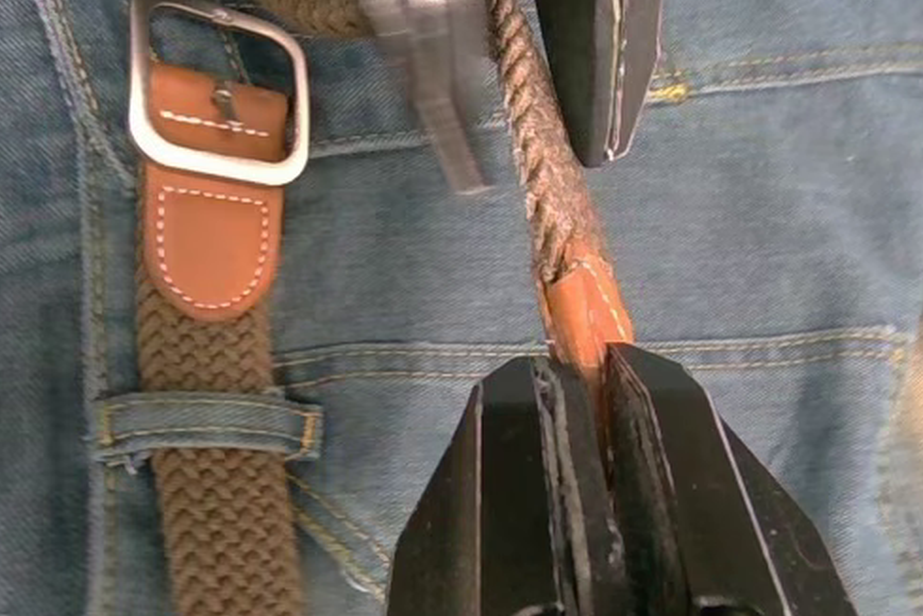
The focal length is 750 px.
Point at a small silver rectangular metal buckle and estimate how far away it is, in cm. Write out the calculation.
Location: (163, 152)
Endpoints: (131, 84), (308, 87)
Size in pixels = √((308 − 131)² + (87 − 84)²) = 177 px
Actual size ≈ 4.0 cm
Distance = focal length × actual size ÷ size in pixels = 750 × 4.0 ÷ 177 = 16.9 cm
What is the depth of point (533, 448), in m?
0.07
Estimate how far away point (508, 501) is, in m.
0.07
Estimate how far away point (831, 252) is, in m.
0.26
